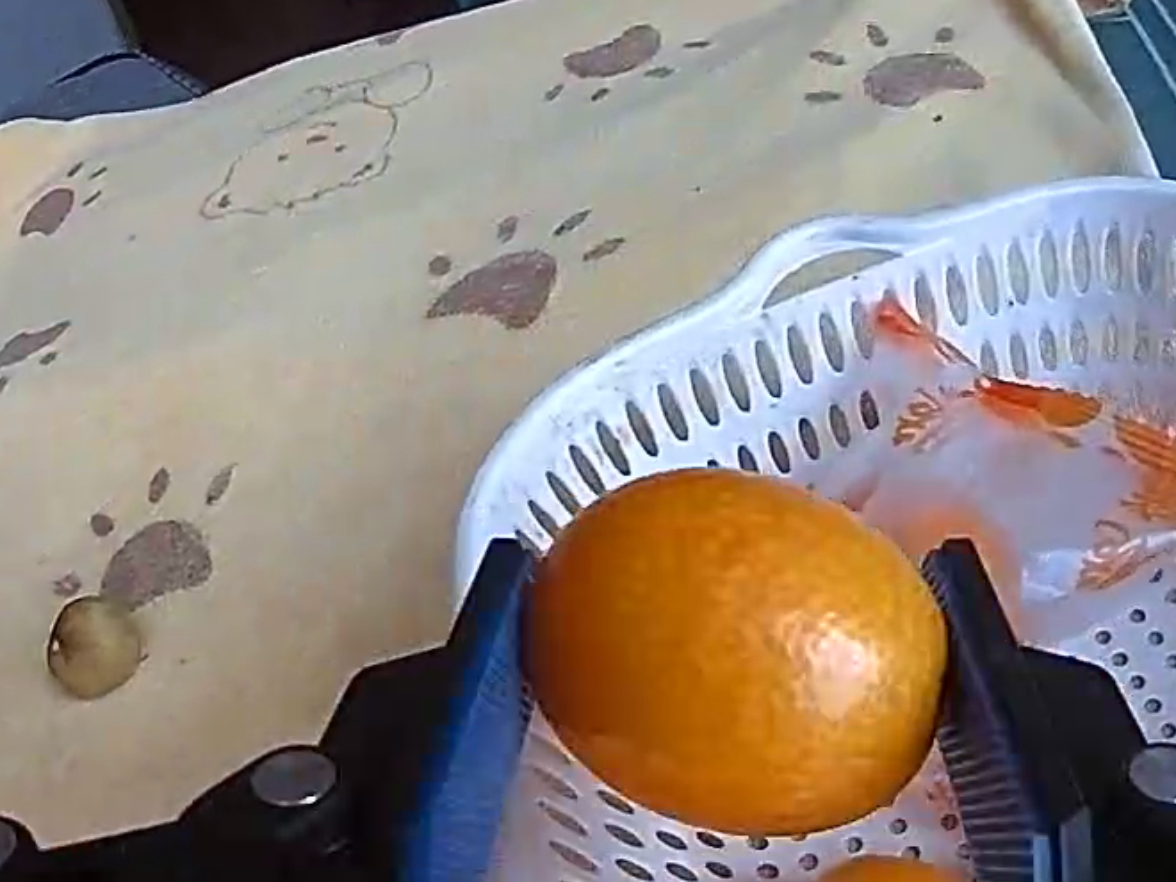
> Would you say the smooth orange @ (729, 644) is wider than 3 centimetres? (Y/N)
Y
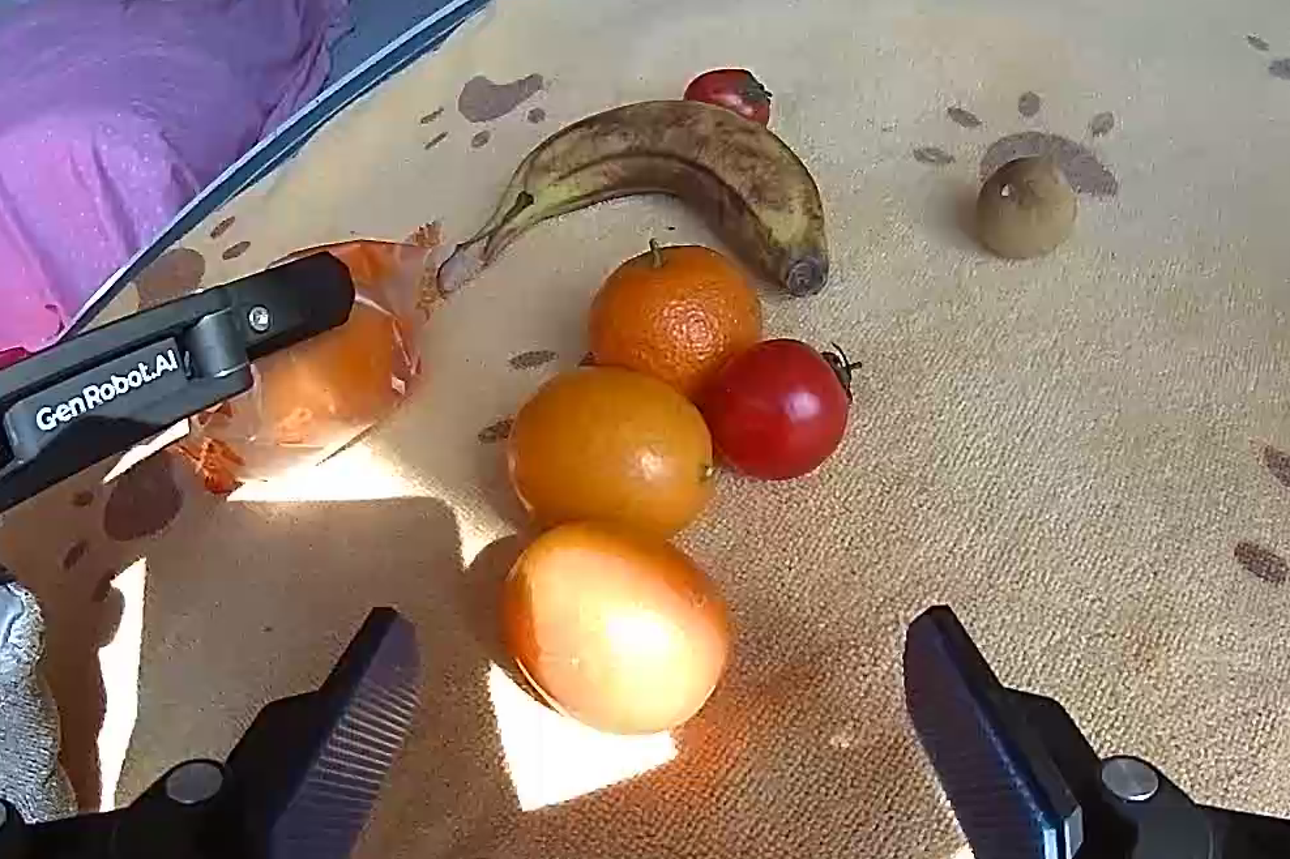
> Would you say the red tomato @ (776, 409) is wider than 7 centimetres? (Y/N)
N
